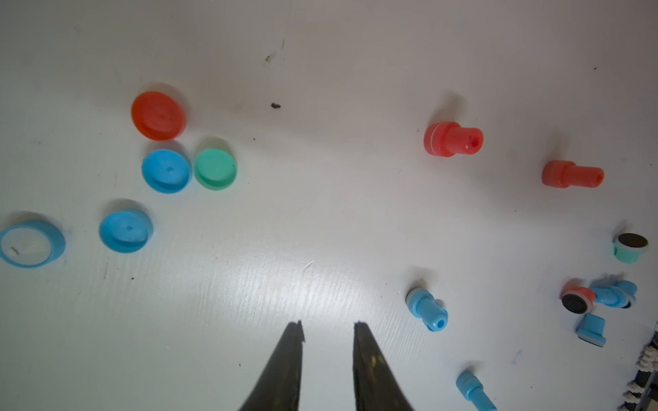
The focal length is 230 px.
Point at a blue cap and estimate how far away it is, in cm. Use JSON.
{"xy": [126, 227], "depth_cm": 15.0}
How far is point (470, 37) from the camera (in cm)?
18.5
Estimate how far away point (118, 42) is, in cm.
13.0
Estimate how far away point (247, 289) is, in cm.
18.3
